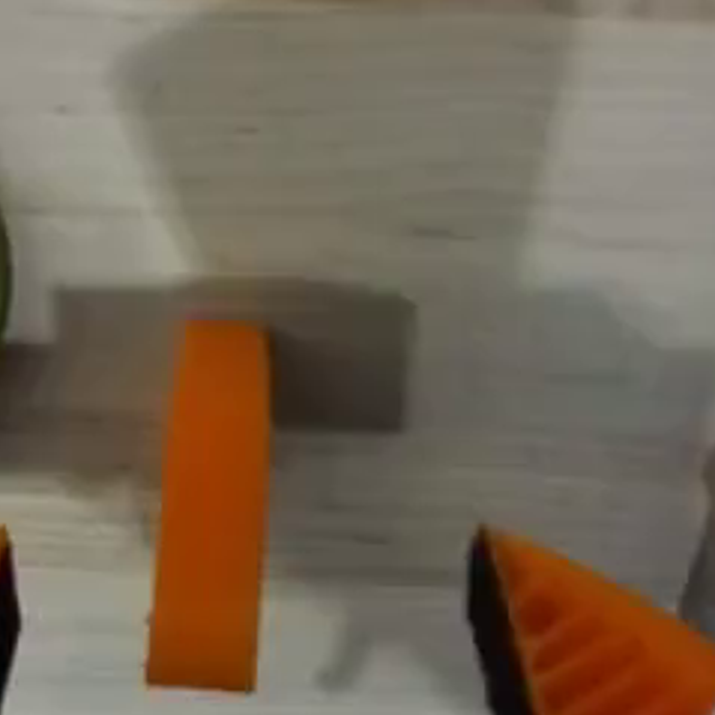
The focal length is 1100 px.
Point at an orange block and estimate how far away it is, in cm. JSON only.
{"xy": [204, 608], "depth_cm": 19.2}
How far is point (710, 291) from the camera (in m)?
0.25
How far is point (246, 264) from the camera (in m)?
0.25
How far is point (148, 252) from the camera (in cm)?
24.5
